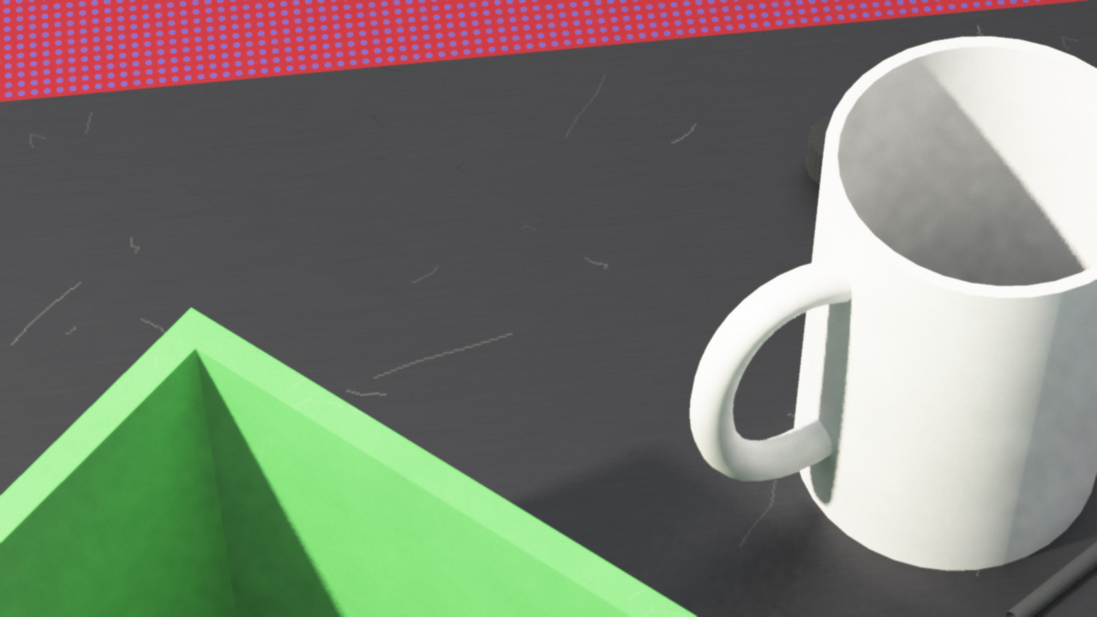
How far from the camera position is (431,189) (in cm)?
82.9

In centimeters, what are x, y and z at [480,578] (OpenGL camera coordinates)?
(-1.4, -5.6, -63.6)

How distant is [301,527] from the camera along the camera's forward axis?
0.674 metres

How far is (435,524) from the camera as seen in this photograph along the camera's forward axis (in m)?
0.632

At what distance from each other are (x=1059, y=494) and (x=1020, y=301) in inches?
3.51

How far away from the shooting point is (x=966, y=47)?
0.712m

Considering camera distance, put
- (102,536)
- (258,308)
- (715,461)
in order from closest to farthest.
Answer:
(102,536)
(715,461)
(258,308)

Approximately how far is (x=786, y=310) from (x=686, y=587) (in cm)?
9.6

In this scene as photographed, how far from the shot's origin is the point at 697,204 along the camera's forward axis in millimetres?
825

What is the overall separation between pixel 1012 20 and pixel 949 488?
191 mm

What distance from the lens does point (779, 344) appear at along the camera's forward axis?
797 millimetres

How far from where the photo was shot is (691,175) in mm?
832

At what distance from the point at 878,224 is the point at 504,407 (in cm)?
10.8

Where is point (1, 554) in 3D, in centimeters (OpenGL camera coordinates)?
(-11.1, -5.0, -61.9)

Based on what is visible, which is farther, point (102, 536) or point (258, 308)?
point (258, 308)

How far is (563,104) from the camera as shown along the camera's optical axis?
0.848m

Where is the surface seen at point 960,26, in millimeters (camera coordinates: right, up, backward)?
(117, 80, -865)

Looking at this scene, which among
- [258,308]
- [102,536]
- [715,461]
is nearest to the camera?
[102,536]

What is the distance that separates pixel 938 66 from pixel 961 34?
15.1 centimetres

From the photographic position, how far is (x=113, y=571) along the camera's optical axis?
665 millimetres

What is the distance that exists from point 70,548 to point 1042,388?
0.730 ft
